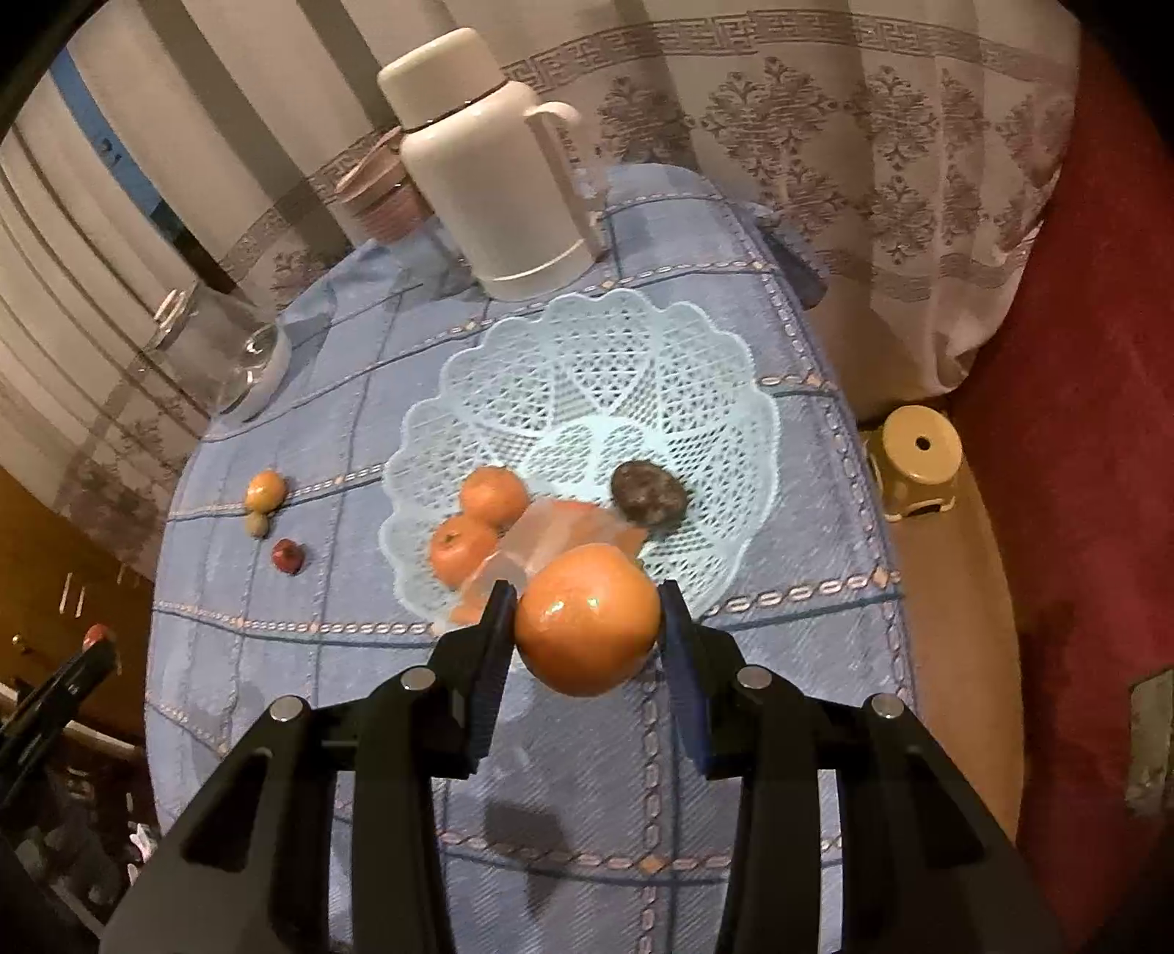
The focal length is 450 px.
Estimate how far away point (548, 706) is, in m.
0.213
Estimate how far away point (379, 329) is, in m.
0.443
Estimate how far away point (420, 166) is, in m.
0.267
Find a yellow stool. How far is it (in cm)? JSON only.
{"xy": [915, 452], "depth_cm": 73.1}
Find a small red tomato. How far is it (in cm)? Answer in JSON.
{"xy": [287, 555], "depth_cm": 31.2}
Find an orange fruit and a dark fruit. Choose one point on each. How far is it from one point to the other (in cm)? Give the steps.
Orange fruit: pixel (588, 610), depth ≈ 10.1 cm
Dark fruit: pixel (646, 492), depth ≈ 21.7 cm
Offset across the image ≈ 3.8 cm
Depth offset = 21.7 - 10.1 = 11.6 cm
Straight-line distance = sqrt(offset across the image^2 + depth offset^2) = sqrt(3.8^2 + 11.6^2) = 12.2 cm
